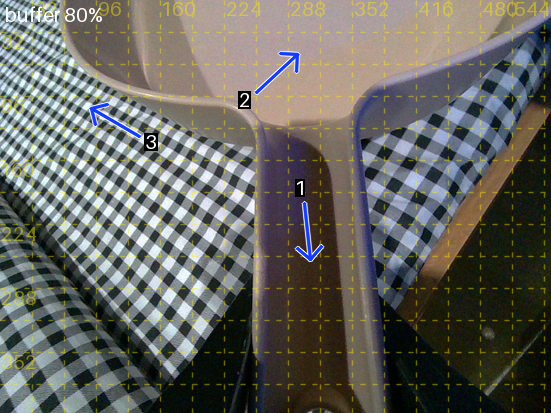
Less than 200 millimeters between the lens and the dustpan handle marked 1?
Yes

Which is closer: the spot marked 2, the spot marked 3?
The spot marked 2

